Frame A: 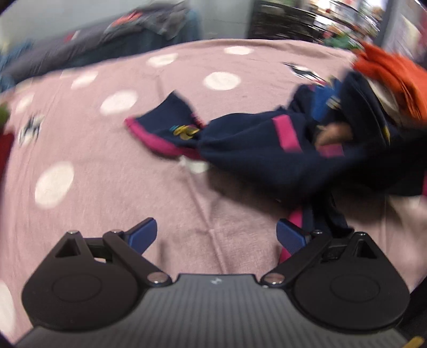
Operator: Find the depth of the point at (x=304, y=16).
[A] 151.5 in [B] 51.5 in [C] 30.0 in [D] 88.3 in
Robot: [C]
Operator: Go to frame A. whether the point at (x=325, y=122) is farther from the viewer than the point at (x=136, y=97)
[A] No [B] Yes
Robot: [A]
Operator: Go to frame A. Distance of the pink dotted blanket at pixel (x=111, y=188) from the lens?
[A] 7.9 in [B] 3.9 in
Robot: [A]
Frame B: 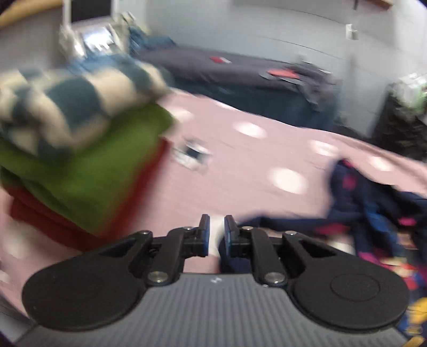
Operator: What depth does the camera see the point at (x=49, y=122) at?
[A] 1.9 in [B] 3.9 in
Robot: [B]
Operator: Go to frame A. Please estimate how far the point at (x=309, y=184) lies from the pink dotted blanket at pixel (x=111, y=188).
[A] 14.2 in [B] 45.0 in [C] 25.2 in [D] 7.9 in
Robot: [D]
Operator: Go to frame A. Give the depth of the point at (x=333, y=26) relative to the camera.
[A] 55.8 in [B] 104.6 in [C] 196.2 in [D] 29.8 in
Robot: [B]
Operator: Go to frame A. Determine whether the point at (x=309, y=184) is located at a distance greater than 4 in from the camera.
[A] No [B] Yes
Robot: [B]
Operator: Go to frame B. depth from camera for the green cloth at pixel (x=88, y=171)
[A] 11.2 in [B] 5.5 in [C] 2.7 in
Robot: [B]
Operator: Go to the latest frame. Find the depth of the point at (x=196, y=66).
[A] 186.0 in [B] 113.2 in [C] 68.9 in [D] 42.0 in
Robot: [D]
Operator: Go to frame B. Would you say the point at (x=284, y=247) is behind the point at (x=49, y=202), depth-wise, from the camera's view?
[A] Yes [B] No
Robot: [B]
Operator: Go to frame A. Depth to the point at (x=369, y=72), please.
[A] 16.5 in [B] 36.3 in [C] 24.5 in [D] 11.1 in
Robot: [D]
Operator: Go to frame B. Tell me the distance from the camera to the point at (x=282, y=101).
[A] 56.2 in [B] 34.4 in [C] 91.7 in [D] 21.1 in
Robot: [B]
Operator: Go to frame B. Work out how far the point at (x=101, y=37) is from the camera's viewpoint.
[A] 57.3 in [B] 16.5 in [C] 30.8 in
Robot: [C]
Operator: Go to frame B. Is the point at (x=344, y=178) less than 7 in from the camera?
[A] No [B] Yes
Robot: [A]
